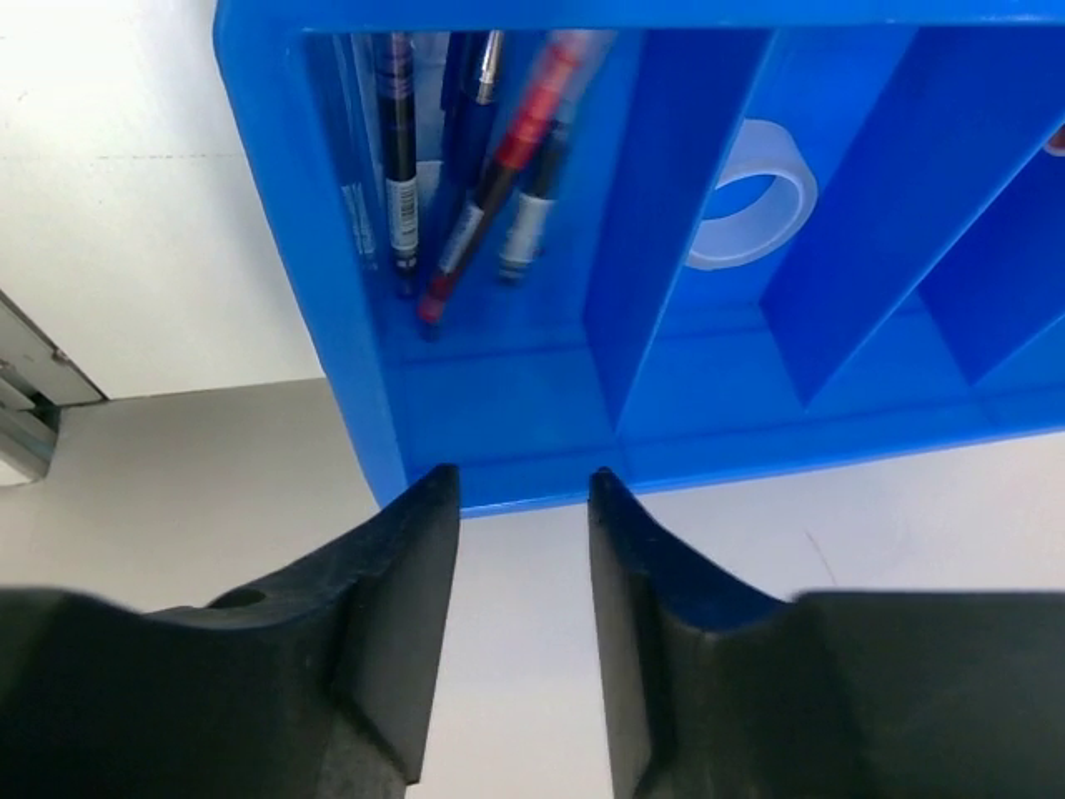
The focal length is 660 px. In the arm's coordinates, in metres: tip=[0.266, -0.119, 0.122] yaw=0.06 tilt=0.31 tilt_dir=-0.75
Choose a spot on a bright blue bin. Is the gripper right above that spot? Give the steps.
Bright blue bin: at (901, 328)
Spot straight below the gripper: (460, 179)
Gap right in the picture ~ 0.187 m
Gap up in the picture ~ -0.107 m
Picture right, in the arm's axes = (cos(yaw), sin(yaw)) = (cos(0.06), sin(0.06)) = (0.998, 0.060)
Picture up, in the arm's axes = (-sin(yaw), cos(yaw)) = (-0.060, 0.998)
Move = gap right * picture right + gap up * picture up = 0.187 * (0.998, 0.060) + (-0.107) * (-0.060, 0.998) = (0.193, -0.096) m
New position = tip + move = (0.266, -0.119) + (0.193, -0.096) = (0.459, -0.215) m
Length of the move = sqrt(0.193**2 + (-0.096)**2) = 0.216 m
Lined up (within 0.02 m)? 0.216 >= 0.02, so no
